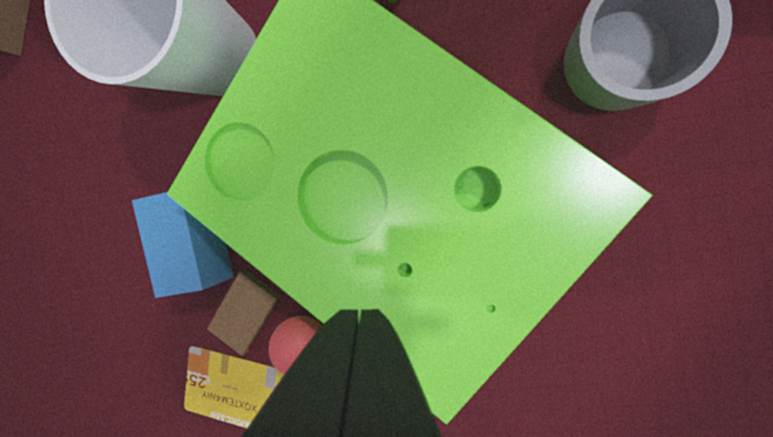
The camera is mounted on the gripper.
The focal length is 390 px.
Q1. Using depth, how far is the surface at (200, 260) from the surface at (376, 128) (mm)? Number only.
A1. 151

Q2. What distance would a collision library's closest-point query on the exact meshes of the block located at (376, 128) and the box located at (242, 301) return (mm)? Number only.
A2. 33

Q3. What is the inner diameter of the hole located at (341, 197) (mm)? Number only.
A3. 51

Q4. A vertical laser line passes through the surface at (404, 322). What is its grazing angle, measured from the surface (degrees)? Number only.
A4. 90

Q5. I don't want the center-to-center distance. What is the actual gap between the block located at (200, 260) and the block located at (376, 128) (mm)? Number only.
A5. 5

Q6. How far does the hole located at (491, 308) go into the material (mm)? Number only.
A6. 4

